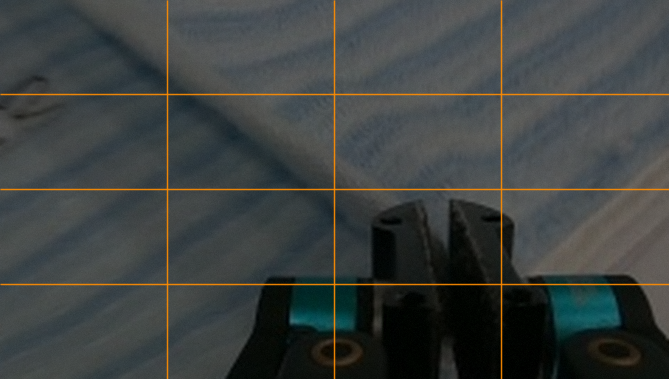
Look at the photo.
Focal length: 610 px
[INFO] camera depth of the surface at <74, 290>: 138 mm
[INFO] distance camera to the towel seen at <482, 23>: 184 mm
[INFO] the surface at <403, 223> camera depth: 98 mm
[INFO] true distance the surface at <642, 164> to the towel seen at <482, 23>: 63 mm
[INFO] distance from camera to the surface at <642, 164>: 152 mm
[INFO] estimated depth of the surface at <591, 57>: 174 mm
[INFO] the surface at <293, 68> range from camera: 175 mm
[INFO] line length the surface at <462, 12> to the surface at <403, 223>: 110 mm
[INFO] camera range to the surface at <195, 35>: 181 mm
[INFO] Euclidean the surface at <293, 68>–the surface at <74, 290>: 82 mm
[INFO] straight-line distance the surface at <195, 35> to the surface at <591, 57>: 114 mm
